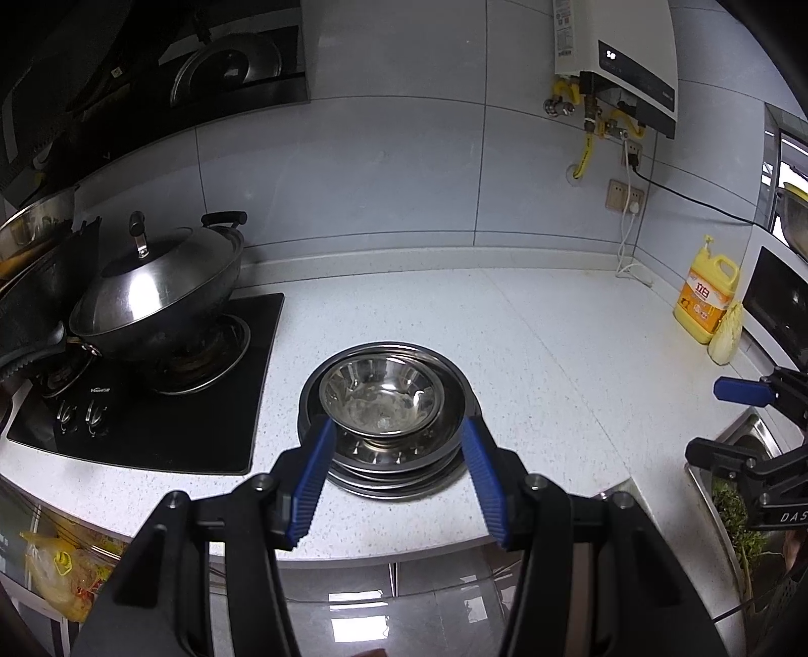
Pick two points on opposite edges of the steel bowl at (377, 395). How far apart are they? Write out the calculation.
True size ~ 13.4 cm
Edge pixels: (319, 395), (443, 395)
Size in pixels = 443 - 319 = 124 px
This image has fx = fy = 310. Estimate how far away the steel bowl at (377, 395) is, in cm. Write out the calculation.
Depth = focal length * true size / size in pixels = 310 * 13.4 / 124 = 33.5 cm
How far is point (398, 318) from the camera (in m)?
0.53
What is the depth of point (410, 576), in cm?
79.0
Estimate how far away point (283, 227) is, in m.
0.58
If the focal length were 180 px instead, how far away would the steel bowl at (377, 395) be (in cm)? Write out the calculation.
Depth = focal length * true size / size in pixels = 180 * 13.4 / 124 = 19.5 cm
